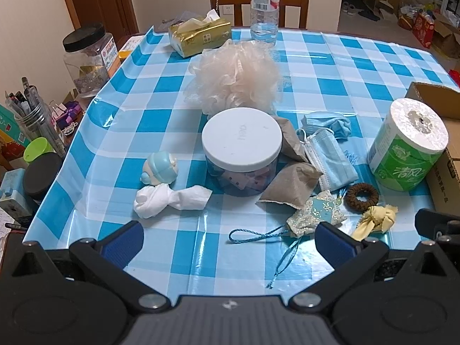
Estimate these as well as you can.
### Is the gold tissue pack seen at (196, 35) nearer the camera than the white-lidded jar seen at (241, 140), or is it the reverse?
the white-lidded jar

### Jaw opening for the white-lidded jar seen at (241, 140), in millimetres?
86 mm

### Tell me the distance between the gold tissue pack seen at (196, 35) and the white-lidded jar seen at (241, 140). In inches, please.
14.2 in

